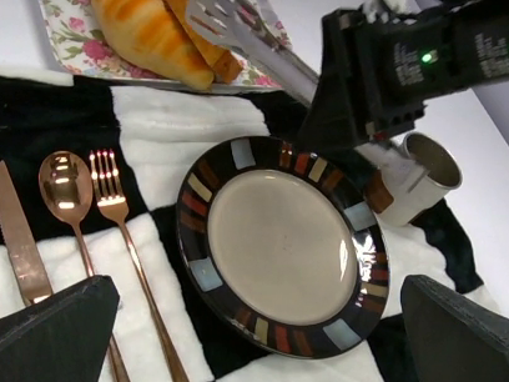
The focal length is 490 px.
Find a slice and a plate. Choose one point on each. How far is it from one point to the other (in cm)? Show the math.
Slice: at (140, 28), depth ≈ 45.9 cm
Plate: at (281, 237), depth ≈ 46.0 cm
Offset in the image plane ≈ 23.9 cm
Depth offset = 46.0 - 45.9 = 0.1 cm
Straight-line distance = sqrt(offset in the image plane^2 + depth offset^2) = sqrt(23.9^2 + 0.1^2) = 23.9 cm
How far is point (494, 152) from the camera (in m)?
0.775
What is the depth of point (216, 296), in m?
0.386
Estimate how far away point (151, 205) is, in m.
0.412
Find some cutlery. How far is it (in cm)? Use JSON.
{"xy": [65, 180], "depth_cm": 36.6}
